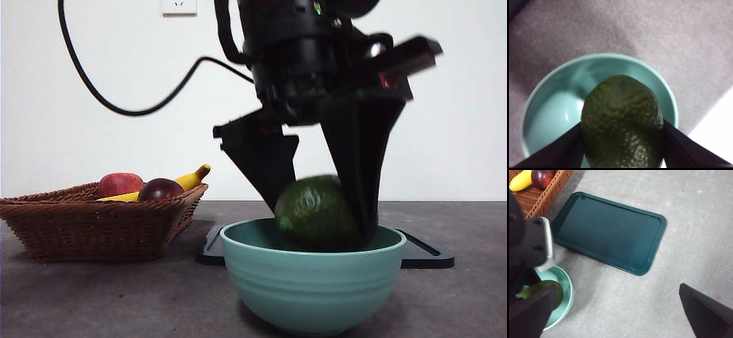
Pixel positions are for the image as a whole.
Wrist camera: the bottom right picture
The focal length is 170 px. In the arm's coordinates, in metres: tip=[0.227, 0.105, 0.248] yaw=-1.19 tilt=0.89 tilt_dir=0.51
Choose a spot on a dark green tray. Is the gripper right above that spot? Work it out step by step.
Dark green tray: pixel (607, 231)
Spot straight below the gripper: (635, 322)
Offset right in the picture ≈ -0.059 m
Offset up in the picture ≈ 0.206 m
Picture right, in the arm's axes = (cos(yaw), sin(yaw)) = (cos(-1.19), sin(-1.19)) = (0.372, -0.928)
Picture up, in the arm's axes = (-sin(yaw), cos(yaw)) = (0.928, 0.372)
Move = offset right * picture right + offset up * picture up = -0.059 * (0.372, -0.928) + 0.206 * (0.928, 0.372) = (0.169, 0.131) m
Target = tip + move = (0.227, 0.105) + (0.169, 0.131) = (0.396, 0.236) m
Distance to move = sqrt(0.169^2 + 0.131^2) = 0.214 m
Lined up (within 0.02 m)? 0.214 >= 0.02, so no
